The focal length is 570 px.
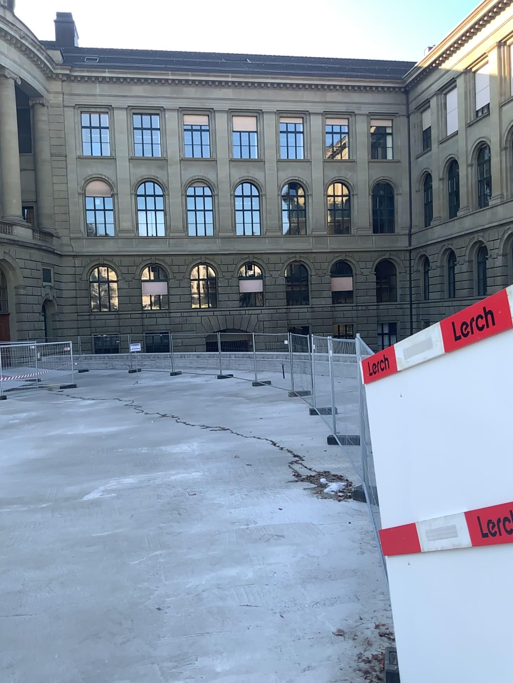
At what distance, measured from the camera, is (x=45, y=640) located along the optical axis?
412 centimetres

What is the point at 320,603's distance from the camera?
4488 mm

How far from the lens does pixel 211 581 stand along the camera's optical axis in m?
4.87

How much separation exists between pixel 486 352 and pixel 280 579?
3.35m

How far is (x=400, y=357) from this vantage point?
117 inches

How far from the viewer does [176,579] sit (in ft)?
16.2

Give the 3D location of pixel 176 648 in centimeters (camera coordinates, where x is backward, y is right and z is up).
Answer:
(-400, -56, -222)

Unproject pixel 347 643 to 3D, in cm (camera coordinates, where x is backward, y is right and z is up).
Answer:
(-398, 65, -217)

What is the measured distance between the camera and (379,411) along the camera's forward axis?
10.9 feet

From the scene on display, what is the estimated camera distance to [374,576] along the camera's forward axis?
4.90 m

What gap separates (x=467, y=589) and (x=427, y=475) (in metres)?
0.54

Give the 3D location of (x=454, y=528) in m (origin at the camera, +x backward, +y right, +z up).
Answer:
(-2.58, 0.90, -0.89)

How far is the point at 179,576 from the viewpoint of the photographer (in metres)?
4.98

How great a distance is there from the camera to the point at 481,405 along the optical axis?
93.0 inches
